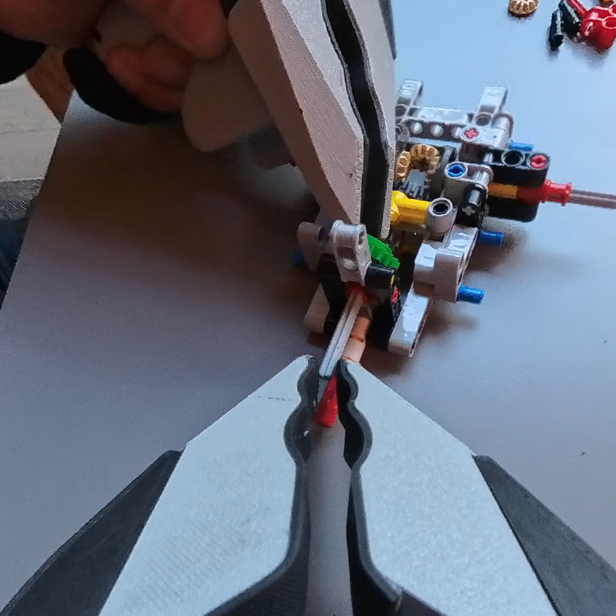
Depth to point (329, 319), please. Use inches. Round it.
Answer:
about 7 in
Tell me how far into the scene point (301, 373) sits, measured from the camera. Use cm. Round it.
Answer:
about 12 cm
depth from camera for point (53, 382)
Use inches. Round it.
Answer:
about 7 in
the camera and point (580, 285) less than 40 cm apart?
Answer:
yes
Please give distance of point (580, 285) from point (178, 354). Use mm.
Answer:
about 149 mm
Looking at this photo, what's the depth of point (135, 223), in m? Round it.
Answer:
about 0.23 m
